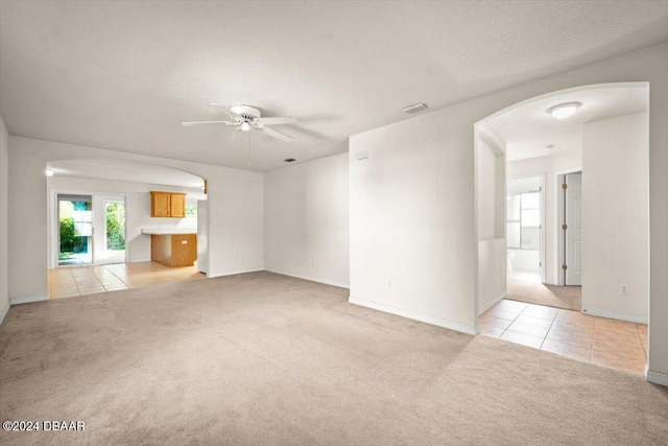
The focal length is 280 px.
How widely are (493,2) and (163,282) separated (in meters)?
7.02

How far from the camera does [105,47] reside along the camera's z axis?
2260mm

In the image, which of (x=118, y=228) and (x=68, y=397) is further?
(x=118, y=228)

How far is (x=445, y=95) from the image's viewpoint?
319 cm

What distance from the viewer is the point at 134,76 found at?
8.90 ft

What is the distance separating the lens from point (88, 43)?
2.21 metres

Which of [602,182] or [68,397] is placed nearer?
[68,397]

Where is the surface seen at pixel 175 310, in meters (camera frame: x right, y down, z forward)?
(-2.36, 1.31, 4.20)

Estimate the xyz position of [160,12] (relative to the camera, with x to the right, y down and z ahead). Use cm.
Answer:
(-117, -141, 189)

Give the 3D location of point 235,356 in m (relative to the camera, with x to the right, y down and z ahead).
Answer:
(-0.96, 1.30, 2.73)

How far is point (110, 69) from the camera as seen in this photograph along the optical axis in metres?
2.58

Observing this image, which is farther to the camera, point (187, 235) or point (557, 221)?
point (187, 235)

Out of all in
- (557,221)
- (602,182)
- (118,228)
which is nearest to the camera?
(602,182)

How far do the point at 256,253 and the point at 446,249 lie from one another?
559 cm

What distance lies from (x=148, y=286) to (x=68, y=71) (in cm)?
438

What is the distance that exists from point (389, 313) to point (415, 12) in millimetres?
3476

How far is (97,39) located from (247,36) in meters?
1.16

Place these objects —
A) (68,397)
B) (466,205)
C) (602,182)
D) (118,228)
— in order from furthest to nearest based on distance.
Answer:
(118,228), (602,182), (466,205), (68,397)

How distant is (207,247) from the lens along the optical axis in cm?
696

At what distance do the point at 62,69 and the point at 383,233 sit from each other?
3931mm

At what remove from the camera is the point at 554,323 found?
365 centimetres

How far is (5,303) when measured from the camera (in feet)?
13.5

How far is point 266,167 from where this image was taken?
7.23 m
